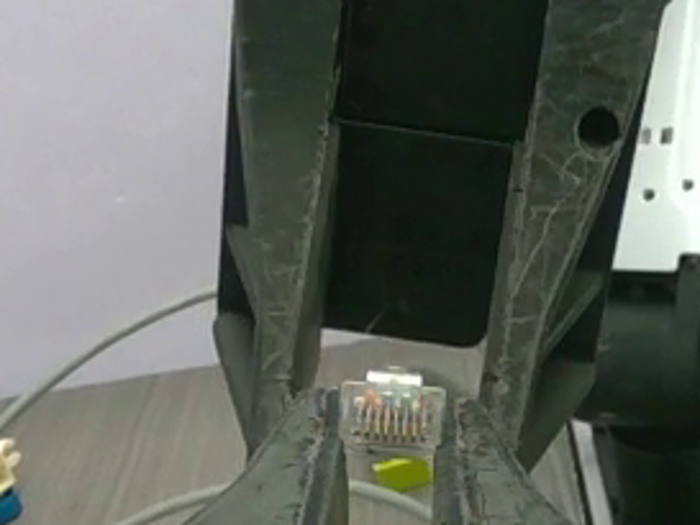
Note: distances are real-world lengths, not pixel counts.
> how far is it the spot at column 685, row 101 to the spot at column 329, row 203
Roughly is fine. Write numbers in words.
fourteen inches
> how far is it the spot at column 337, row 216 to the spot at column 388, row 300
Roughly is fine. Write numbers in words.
one inch
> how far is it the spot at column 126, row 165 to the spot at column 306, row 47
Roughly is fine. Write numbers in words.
twenty-five inches
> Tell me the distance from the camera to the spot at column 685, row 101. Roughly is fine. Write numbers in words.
twenty inches
